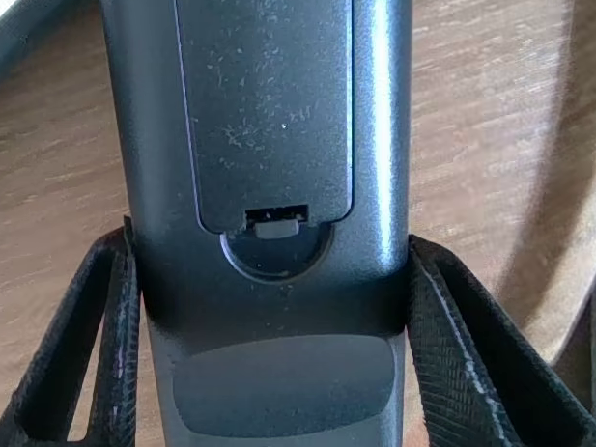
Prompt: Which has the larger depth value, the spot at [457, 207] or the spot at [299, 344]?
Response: The spot at [457, 207]

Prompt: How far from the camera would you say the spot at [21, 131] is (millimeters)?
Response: 135 mm

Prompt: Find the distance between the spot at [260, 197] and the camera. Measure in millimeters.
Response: 103 mm

